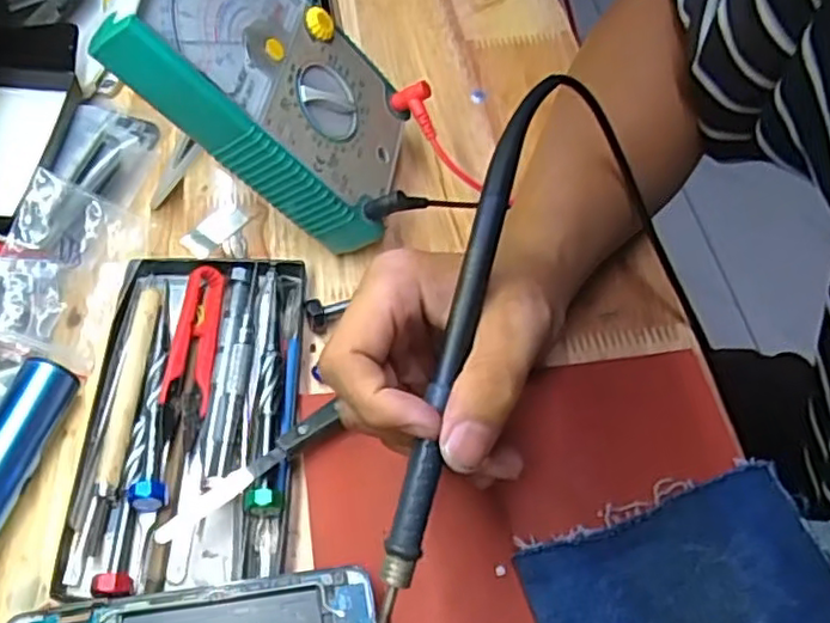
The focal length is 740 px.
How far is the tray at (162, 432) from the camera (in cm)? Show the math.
Opposite edges: (177, 259), (152, 593)
Real span ≈ 16.1 cm
Span in pixels = sqrt((177 - 152)^2 + (593 - 259)^2) = 335 px
Depth = focal length * real span / span in pixels = 740 * 16.1 / 335 = 35.6 cm
